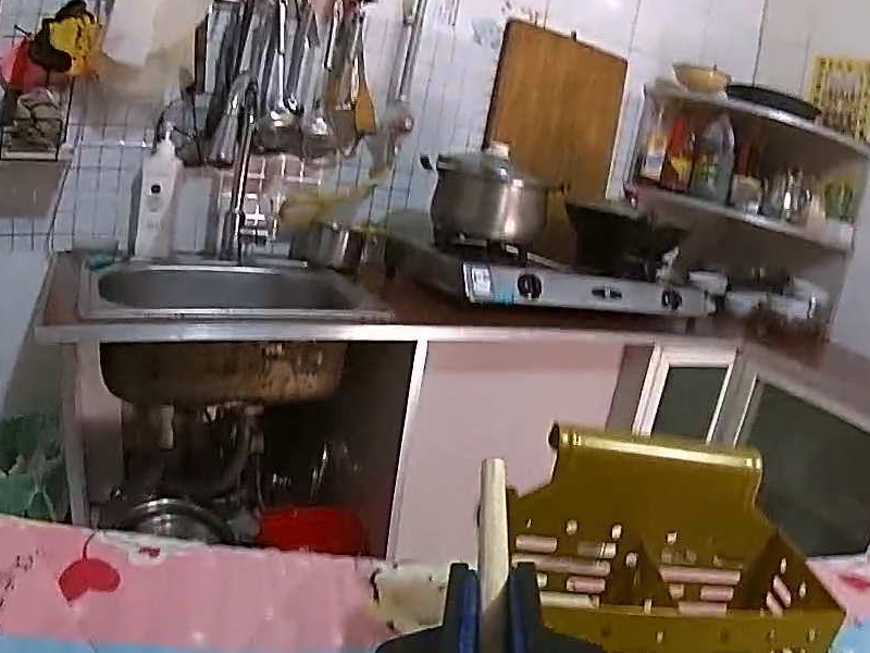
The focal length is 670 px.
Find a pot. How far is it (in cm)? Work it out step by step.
Position in the image: (481, 200)
Opposite edges: (431, 209), (558, 186)
Apparent size = √((558 - 431)² + (209 - 186)²) = 129 px
Actual size ≈ 26.7 cm
Depth = focal length × actual size / apparent size = 670 × 26.7 / 129 = 138.7 cm
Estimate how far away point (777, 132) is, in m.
1.83
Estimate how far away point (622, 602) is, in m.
0.33
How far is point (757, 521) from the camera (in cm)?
31.7
